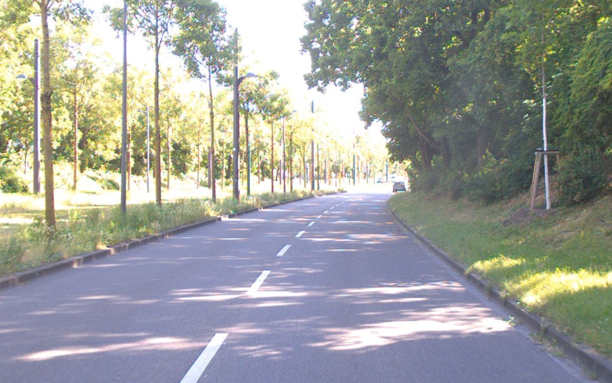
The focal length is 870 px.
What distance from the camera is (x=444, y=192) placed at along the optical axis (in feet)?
131

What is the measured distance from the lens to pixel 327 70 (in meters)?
38.9

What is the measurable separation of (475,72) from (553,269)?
39.6ft

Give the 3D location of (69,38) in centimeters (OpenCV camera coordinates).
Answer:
(-1250, -770, 4622)

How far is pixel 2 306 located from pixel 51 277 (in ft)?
10.2

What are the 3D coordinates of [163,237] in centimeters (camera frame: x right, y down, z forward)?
(-358, 110, 2195)

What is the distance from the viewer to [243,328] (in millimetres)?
9049

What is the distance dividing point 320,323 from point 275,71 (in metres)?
38.4

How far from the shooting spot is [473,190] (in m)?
26.2

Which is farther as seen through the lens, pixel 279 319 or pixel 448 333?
pixel 279 319

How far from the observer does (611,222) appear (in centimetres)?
1559

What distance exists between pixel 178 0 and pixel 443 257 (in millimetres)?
11926

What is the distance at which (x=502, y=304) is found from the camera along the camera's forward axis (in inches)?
430

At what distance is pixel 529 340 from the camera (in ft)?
27.5

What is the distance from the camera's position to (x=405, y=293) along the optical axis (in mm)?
11954

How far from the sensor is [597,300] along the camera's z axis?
883cm

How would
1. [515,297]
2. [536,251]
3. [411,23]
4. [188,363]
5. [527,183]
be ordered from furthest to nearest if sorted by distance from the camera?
[411,23], [527,183], [536,251], [515,297], [188,363]

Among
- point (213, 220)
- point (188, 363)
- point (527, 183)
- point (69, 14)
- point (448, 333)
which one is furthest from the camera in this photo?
point (213, 220)

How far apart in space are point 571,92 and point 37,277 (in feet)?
38.9

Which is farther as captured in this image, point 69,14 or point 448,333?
point 69,14

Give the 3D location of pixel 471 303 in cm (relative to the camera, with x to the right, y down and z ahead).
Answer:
(214, 138, 1111)

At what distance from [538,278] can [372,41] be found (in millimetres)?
22314
